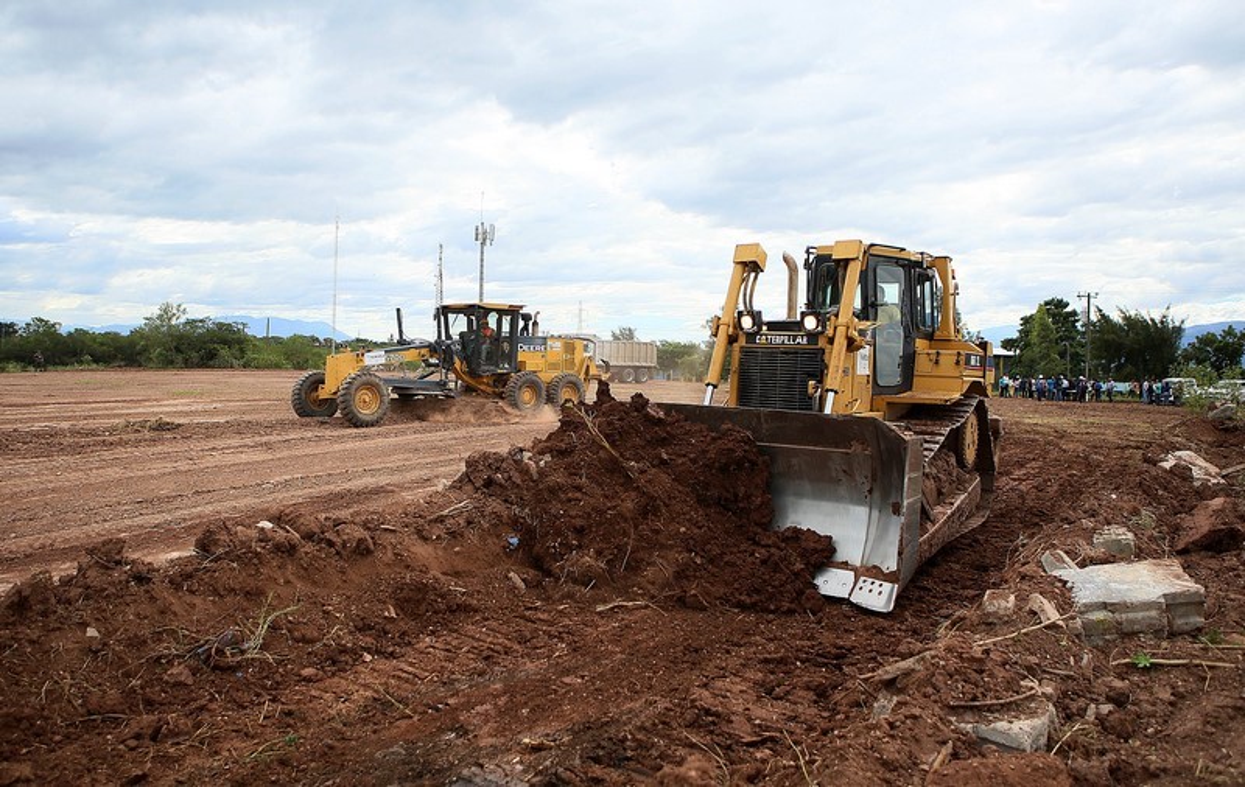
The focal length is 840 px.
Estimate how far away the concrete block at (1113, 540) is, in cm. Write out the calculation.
Endpoints: (1092, 542), (1135, 542)
True span ~ 33.4 cm
Span in pixels = 1135 - 1092 = 43 px
Depth = focal length * true span / span in pixels = 840 * 33.4 / 43 = 652.5 cm
